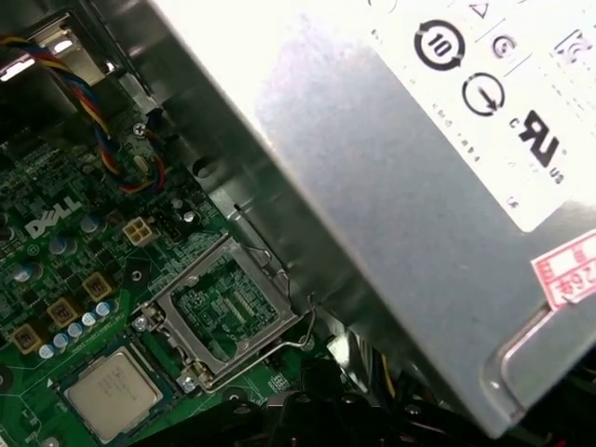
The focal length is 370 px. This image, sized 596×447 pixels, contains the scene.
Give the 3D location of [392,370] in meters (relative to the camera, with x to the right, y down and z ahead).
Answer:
(0.046, 0.069, 0.178)

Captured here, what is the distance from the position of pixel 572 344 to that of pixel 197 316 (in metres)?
0.157

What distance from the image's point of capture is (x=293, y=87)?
4.3 centimetres

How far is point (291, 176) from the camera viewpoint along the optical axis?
43 millimetres

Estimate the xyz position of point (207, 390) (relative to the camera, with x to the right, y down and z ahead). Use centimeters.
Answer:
(-4.3, 7.6, 17.2)

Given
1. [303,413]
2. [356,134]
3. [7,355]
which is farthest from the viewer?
[7,355]

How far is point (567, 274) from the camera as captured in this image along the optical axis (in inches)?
1.78

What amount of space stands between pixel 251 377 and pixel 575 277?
157 mm

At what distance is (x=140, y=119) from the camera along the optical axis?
0.182 meters

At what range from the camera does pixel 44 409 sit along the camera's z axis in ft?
0.541

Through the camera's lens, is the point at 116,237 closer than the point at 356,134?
No

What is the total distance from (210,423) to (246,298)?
86 mm

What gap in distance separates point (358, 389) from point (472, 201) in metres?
0.166

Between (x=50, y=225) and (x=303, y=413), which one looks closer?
(x=303, y=413)

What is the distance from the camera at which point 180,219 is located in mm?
177

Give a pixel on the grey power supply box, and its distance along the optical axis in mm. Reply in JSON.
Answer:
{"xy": [419, 186], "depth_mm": 44}

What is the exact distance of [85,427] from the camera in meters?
0.165

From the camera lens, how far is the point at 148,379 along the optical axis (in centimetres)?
16.7
